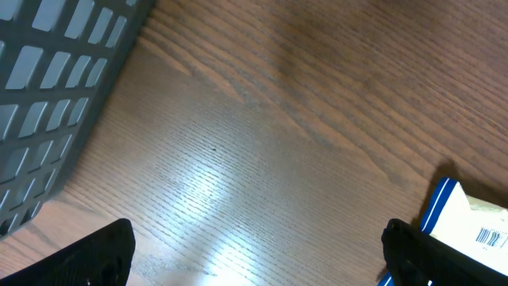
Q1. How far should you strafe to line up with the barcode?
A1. 23.8 cm right

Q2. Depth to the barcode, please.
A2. Approximately 25.8 cm

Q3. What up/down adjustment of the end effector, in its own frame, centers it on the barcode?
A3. 12.7 cm down

